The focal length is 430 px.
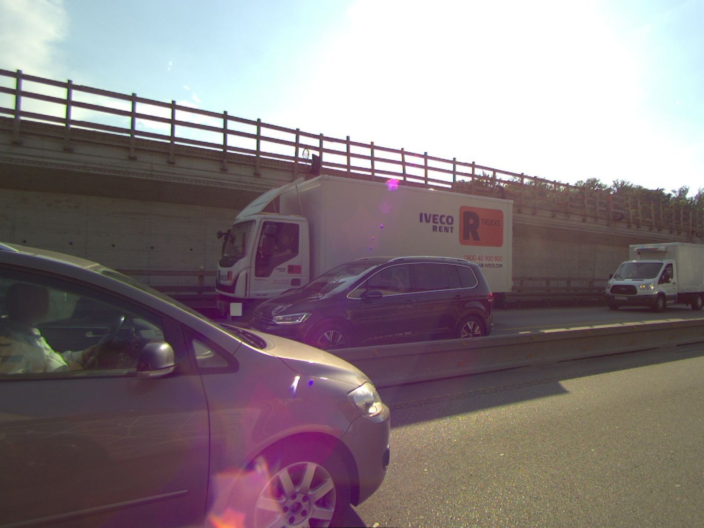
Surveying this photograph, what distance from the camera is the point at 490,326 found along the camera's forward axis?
26.0ft

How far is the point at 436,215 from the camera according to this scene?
36.0 feet

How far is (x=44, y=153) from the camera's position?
472 inches

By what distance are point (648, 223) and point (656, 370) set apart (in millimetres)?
26271

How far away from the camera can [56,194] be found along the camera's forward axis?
12975 millimetres

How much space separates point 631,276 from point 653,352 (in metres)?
11.7

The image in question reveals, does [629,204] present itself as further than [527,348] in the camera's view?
Yes

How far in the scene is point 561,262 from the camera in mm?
25277

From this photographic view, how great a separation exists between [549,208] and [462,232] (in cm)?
1399

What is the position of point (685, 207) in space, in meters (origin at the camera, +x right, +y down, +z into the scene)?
(23.84, -3.85, 30.67)

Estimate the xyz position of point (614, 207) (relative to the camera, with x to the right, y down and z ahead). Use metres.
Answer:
(15.90, -3.26, 26.00)

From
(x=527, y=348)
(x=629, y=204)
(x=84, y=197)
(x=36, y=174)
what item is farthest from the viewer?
(x=629, y=204)

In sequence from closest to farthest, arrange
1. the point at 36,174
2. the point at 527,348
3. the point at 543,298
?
the point at 527,348 < the point at 36,174 < the point at 543,298

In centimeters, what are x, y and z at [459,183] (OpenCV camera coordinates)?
(484, -348, 1949)

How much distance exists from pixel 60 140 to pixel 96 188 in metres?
1.63

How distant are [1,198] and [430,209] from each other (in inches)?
471

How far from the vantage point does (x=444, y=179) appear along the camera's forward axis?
19.1m

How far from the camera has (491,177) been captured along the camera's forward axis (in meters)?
20.6

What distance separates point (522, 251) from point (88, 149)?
797 inches

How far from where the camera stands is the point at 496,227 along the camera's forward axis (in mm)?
12131

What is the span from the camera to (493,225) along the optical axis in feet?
39.5

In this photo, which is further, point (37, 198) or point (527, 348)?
point (37, 198)

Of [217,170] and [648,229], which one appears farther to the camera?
[648,229]
